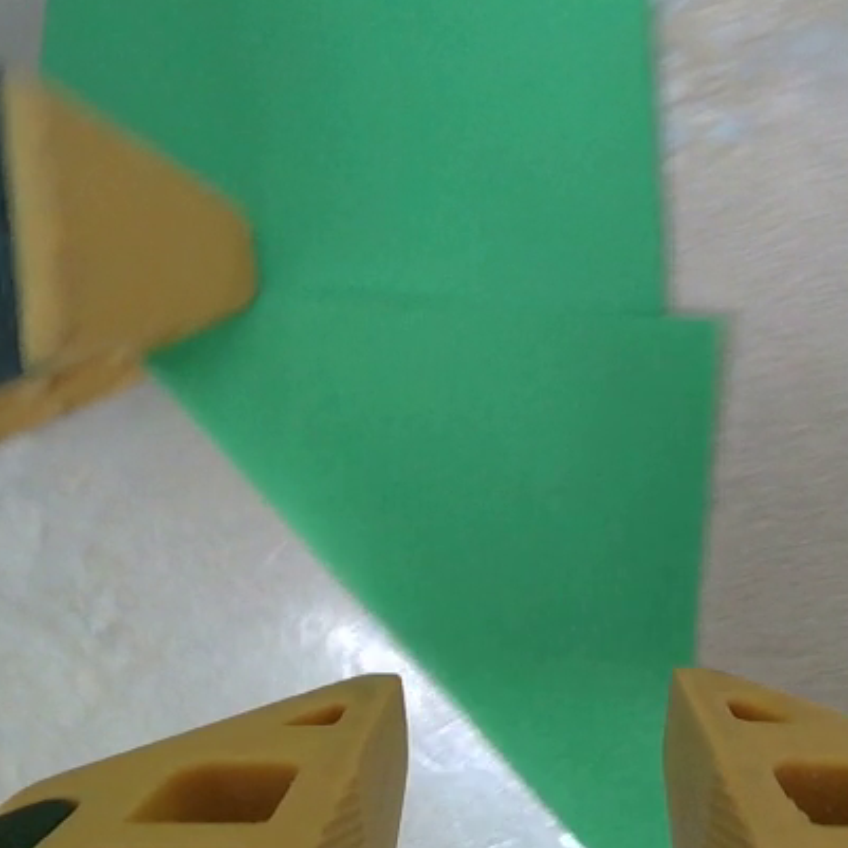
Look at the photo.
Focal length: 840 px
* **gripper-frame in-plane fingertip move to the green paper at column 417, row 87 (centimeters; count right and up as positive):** [-2.2, 5.7]
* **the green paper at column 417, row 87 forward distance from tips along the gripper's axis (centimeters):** 8.8
